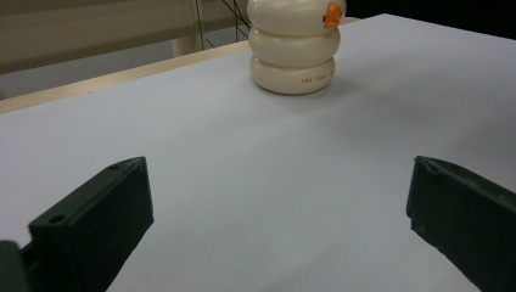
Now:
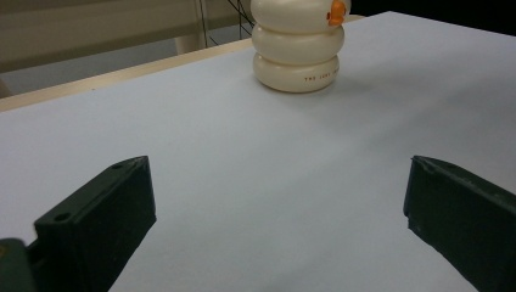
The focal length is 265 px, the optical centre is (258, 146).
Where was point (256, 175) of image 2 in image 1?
[253, 177]
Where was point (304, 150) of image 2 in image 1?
[302, 151]
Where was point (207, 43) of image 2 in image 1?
[204, 45]
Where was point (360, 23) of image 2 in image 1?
[356, 26]
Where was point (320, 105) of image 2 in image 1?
[317, 106]
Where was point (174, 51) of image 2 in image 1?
[170, 54]
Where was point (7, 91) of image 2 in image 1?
[3, 94]
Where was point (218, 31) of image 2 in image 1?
[214, 33]
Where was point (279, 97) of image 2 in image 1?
[276, 99]
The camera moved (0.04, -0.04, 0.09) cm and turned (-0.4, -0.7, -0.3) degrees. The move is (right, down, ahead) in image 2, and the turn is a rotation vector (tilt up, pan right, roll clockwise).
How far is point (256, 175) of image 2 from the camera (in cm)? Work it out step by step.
Match in image 1: (253, 177)
Lens distortion: small
Corrected for the turn = (253, 177) rotated by (0.4, 0.7, 0.3) degrees = (256, 175)
Parallax in x = 256 - 256 = 0 px, too small to triangulate
Depth: about 20.8 cm
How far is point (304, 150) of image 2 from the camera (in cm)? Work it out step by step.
Match in image 1: (302, 151)
Lens distortion: small
Corrected for the turn = (302, 151) rotated by (0.4, 0.7, 0.3) degrees = (305, 149)
Parallax in x = 305 - 304 = 1 px, too small to triangulate
Depth: about 23.1 cm
